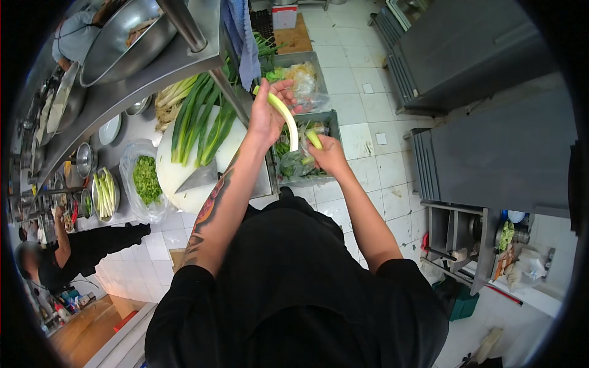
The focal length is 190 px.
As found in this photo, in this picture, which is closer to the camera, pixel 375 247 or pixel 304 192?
pixel 375 247

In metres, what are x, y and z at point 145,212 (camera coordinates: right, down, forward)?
(-0.581, 0.090, 0.560)

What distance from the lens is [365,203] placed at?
45.2 cm

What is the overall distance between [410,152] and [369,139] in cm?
45.8

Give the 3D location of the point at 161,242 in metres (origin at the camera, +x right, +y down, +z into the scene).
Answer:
(-1.278, 0.509, 1.428)

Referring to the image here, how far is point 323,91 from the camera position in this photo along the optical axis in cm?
87.0

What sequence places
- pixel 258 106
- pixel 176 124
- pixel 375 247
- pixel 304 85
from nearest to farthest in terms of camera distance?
pixel 258 106, pixel 375 247, pixel 176 124, pixel 304 85

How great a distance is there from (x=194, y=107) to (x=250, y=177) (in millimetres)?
370

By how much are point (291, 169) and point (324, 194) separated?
0.516m

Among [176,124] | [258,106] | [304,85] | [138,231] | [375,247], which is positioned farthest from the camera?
[138,231]

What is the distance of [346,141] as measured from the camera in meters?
1.508

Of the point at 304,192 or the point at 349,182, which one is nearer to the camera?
the point at 349,182

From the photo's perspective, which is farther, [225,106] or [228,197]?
[225,106]

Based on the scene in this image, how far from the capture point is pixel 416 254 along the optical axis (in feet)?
4.990

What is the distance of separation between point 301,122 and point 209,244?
2.791 feet

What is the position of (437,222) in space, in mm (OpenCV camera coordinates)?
(1323, 316, 1379)

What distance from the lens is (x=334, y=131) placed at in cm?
91.7

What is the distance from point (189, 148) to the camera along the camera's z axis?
542 millimetres

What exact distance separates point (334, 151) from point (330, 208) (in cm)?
107.6

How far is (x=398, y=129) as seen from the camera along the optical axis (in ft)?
4.887

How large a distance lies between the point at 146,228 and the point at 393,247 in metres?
1.864

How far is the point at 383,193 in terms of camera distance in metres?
1.524

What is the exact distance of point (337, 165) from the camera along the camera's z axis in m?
0.465
